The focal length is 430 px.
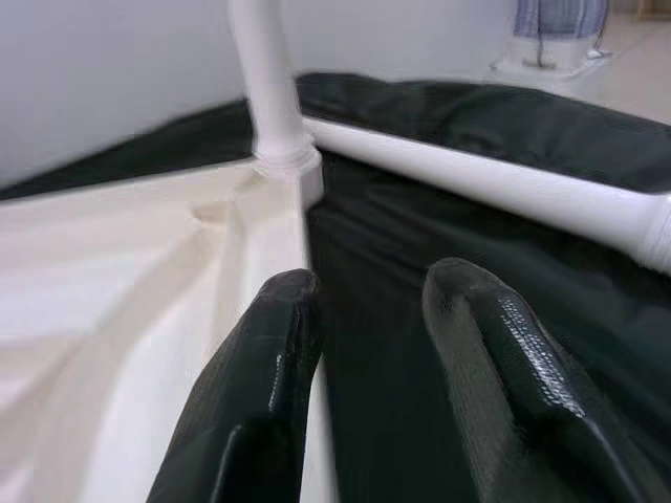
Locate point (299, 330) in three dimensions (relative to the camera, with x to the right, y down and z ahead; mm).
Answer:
(-7, 13, 71)

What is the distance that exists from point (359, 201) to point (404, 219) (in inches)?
1.69

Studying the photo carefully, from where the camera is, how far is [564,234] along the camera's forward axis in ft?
0.899

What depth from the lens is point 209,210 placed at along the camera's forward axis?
10.71 inches

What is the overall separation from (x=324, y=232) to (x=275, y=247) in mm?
63

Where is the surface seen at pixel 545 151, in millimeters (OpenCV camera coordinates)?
(173, -83, 359)

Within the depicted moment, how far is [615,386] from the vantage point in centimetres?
18.8

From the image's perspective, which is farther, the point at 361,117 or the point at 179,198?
the point at 361,117

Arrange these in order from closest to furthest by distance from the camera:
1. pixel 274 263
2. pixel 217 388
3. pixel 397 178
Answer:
pixel 217 388 → pixel 274 263 → pixel 397 178

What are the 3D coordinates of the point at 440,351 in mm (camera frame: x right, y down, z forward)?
(22, 23, 95)

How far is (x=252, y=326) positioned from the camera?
70 millimetres

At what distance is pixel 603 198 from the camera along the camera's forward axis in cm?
24.7

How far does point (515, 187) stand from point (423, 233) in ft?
0.217

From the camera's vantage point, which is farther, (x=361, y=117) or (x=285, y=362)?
(x=361, y=117)

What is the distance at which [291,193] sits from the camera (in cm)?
28.6

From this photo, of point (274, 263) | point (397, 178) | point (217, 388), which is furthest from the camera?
point (397, 178)

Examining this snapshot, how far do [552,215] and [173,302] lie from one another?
22.8 centimetres

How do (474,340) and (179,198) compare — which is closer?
(474,340)

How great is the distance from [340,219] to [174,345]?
15.0 cm

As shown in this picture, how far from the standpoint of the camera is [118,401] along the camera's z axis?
0.193 m

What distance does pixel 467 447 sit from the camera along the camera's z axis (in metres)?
0.086

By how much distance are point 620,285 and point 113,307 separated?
0.278 m

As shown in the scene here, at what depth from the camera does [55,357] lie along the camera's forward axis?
0.212 metres
